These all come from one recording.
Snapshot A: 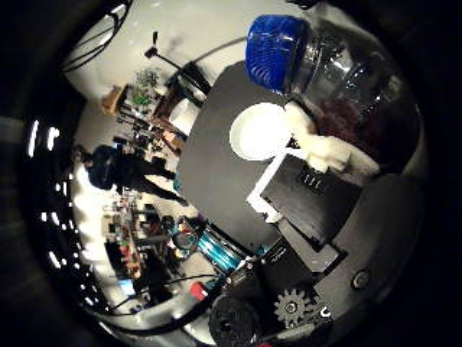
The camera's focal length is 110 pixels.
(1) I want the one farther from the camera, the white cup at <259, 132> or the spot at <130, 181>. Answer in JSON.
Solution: {"estimate": "spot at <130, 181>"}
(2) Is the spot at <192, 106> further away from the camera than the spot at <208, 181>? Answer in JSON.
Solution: {"estimate": true}
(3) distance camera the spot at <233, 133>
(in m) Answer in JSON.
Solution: {"estimate_m": 0.363}
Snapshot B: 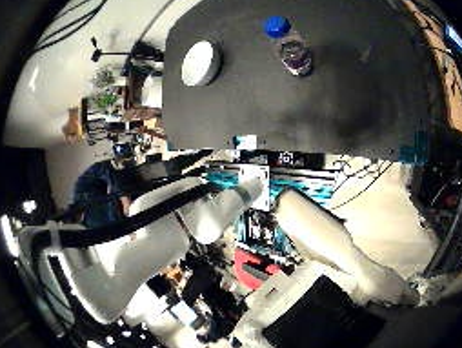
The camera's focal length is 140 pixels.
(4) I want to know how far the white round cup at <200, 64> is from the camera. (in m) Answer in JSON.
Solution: {"estimate_m": 0.516}
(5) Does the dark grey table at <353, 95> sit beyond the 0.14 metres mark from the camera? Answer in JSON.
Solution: {"estimate": true}
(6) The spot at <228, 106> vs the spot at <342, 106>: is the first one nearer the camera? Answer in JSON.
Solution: {"estimate": false}
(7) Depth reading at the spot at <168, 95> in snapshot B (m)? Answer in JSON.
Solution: {"estimate_m": 0.748}
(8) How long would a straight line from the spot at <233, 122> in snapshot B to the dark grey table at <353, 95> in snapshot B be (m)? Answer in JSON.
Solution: {"estimate_m": 0.387}
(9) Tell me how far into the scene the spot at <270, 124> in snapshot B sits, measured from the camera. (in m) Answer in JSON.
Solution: {"estimate_m": 0.405}
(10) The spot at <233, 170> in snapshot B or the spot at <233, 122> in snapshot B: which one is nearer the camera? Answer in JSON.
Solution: {"estimate": "spot at <233, 122> in snapshot B"}
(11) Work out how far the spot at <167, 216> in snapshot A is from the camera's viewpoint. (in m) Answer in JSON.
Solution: {"estimate_m": 2.345}
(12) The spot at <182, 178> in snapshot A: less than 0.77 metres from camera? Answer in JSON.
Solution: {"estimate": true}
